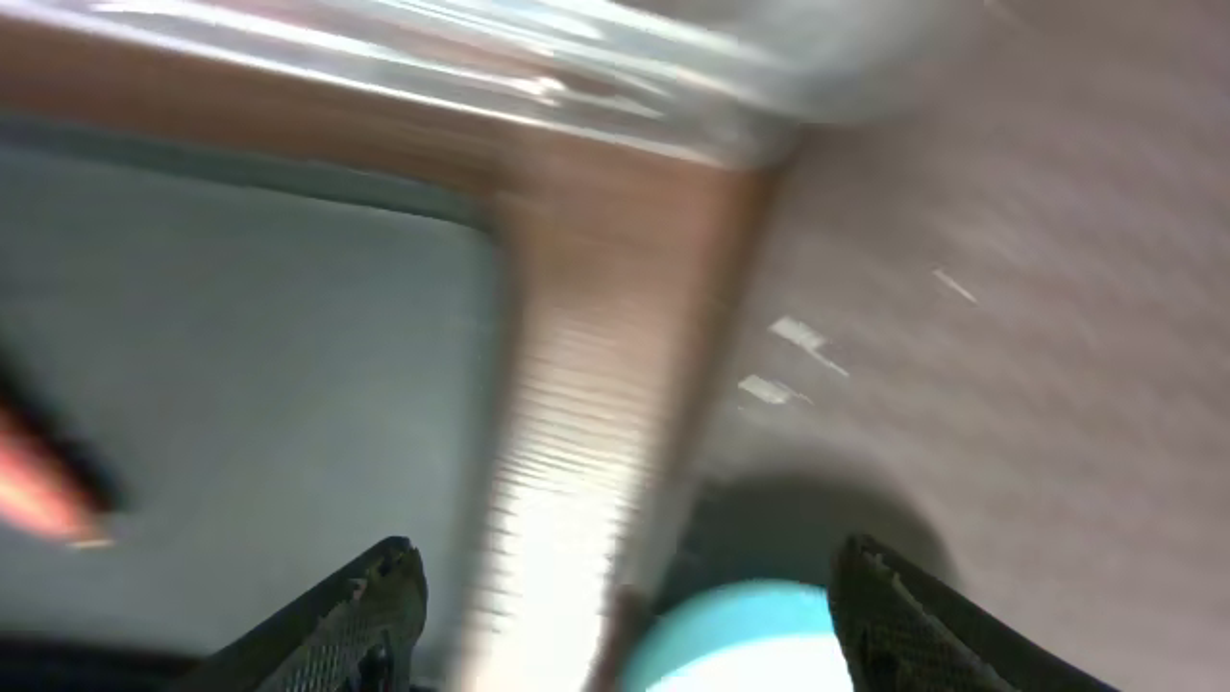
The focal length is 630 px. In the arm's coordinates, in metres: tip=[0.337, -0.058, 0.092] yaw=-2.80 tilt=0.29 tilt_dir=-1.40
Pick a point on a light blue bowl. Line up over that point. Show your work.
Light blue bowl: at (754, 623)
Spot straight below the gripper: (600, 399)
Offset right in the picture: about 0.045 m
Offset up in the picture: about -0.062 m
Picture right, in the arm's axes = (cos(yaw), sin(yaw)) = (cos(-2.80), sin(-2.80)) = (-0.942, -0.335)
Picture up, in the arm's axes = (-sin(yaw), cos(yaw)) = (0.335, -0.942)
Move = offset right * picture right + offset up * picture up = 0.045 * (-0.942, -0.335) + (-0.062) * (0.335, -0.942) = (-0.063, 0.043) m
Target = tip + move = (0.337, -0.058) + (-0.063, 0.043) = (0.274, -0.015) m
Distance to move = sqrt((-0.063)^2 + 0.043^2) = 0.076 m
Already lined up (within 0.02 m)? 0.076 >= 0.02, so no
